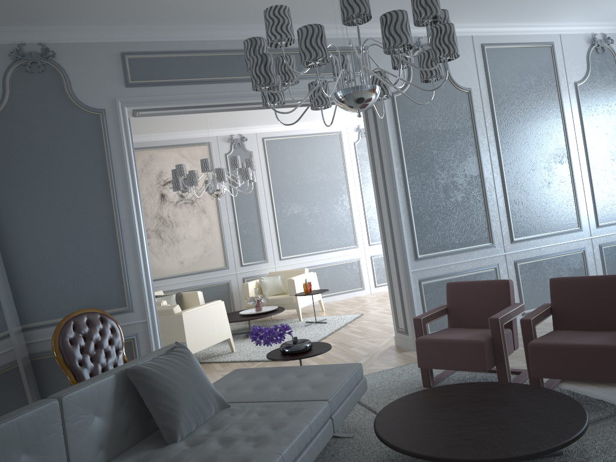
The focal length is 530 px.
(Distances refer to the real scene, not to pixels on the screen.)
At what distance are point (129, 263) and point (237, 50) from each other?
5.89 ft

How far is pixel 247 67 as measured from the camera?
99.0 inches

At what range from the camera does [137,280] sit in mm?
3766

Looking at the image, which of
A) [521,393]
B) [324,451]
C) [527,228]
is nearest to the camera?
[521,393]

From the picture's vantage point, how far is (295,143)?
8.08 m

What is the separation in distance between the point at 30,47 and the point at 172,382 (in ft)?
8.79

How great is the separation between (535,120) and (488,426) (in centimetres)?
365

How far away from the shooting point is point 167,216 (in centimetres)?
740

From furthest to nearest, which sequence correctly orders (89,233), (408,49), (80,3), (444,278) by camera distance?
1. (444,278)
2. (89,233)
3. (80,3)
4. (408,49)

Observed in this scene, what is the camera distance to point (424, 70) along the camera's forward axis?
8.31 feet

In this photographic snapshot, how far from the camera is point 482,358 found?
3.05m

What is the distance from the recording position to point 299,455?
202 cm

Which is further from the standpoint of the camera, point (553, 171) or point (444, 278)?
point (553, 171)

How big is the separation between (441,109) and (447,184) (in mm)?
669

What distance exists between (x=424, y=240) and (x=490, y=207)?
0.75 metres

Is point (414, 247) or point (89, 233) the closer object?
point (89, 233)

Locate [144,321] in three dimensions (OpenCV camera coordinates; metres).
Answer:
(-1.15, 0.70, 3.76)

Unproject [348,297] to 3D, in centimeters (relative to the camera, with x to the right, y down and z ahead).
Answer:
(63, 117, 821)

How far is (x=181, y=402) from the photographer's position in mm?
2198

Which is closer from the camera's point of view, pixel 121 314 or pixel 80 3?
pixel 80 3

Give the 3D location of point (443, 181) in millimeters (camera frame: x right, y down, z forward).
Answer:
(1181, -351, 4644)

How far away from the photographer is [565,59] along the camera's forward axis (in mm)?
5183

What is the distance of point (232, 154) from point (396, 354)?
4316 millimetres
